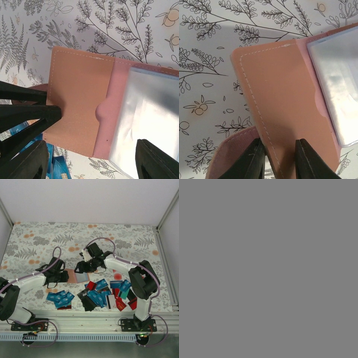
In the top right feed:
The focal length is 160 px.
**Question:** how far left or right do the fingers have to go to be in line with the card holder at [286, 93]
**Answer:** right: 0.4cm

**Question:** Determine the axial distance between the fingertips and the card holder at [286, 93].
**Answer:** 2.0cm

